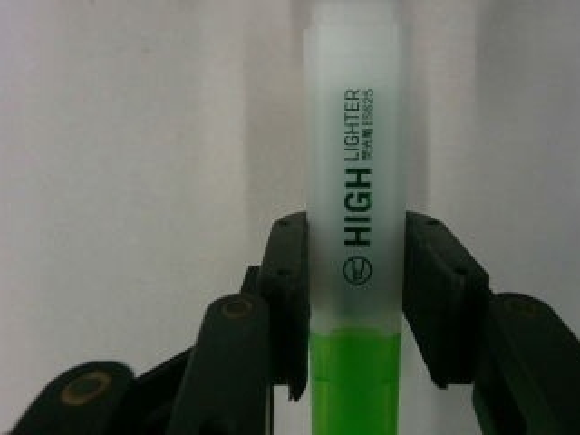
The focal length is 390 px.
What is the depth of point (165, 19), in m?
0.15
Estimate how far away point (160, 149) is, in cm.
14.7
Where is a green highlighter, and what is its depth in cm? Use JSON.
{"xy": [356, 48], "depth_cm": 7.7}
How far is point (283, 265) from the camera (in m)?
0.07
